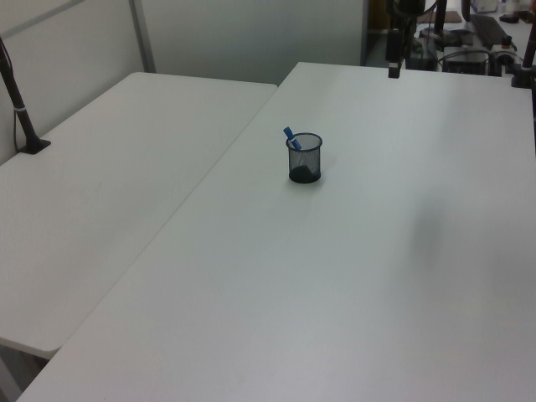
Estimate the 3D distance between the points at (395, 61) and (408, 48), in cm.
12.0
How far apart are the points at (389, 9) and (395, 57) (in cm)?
8.8
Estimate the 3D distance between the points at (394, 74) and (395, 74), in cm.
0.4
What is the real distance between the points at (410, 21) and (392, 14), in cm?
5.9
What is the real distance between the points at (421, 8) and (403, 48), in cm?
7.6
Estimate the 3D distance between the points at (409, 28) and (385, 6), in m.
0.06
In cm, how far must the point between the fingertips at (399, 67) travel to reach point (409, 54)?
4.5
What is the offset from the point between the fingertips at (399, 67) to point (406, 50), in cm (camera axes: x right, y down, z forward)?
2.0, -3.9, 1.7
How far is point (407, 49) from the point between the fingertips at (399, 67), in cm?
4.8
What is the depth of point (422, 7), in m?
0.94
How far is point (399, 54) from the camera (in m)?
0.95
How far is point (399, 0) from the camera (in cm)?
92.3
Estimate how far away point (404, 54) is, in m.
1.06
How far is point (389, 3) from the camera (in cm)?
93.9
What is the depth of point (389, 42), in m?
0.94
